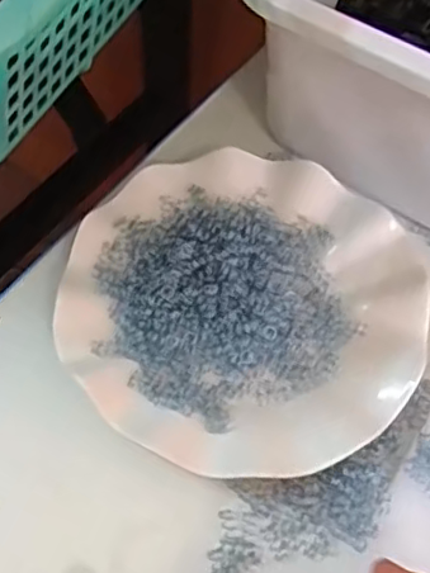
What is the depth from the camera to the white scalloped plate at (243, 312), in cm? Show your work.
Edge pixels: (52, 312), (429, 312)
True size across the line of sight ≈ 20.0 cm
Apparent size = 429 - 52 = 377 px
Focal length ≈ 720 px
Depth = focal length × true size / apparent size = 720 × 20.0 / 377 = 38.2 cm
